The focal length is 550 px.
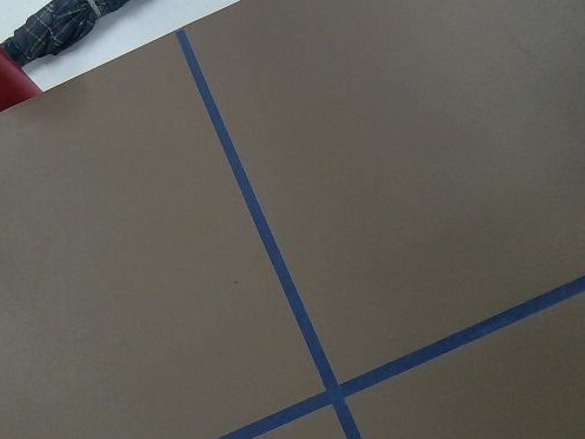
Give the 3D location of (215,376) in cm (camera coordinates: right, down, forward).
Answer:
(-6.1, 12.4, 43.2)

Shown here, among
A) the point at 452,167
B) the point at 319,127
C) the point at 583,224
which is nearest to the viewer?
the point at 583,224

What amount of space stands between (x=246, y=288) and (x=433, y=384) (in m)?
0.161

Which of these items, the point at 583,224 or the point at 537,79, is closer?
the point at 583,224

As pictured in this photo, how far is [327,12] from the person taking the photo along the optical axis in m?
0.551

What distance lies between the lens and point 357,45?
531 mm

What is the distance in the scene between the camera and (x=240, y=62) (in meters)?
0.544

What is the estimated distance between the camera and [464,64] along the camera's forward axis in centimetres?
50.5

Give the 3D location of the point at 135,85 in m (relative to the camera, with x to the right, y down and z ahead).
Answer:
(-0.161, -0.138, 0.553)

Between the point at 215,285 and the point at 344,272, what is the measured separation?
0.108 m

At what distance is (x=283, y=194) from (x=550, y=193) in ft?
0.709

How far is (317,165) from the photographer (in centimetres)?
48.9

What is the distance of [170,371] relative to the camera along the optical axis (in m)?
0.439

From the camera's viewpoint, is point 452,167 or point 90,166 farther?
point 90,166

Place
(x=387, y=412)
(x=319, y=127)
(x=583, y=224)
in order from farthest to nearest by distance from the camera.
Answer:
(x=319, y=127), (x=583, y=224), (x=387, y=412)

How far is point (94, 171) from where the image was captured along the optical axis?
1.711 ft

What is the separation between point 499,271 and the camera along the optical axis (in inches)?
17.01

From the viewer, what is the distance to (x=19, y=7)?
767 mm

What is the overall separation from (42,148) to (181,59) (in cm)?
16.8

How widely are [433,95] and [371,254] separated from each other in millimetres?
160

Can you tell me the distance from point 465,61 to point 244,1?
23.5cm

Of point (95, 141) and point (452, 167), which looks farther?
point (95, 141)

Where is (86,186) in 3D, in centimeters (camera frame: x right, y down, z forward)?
(-19.8, -3.2, 51.6)
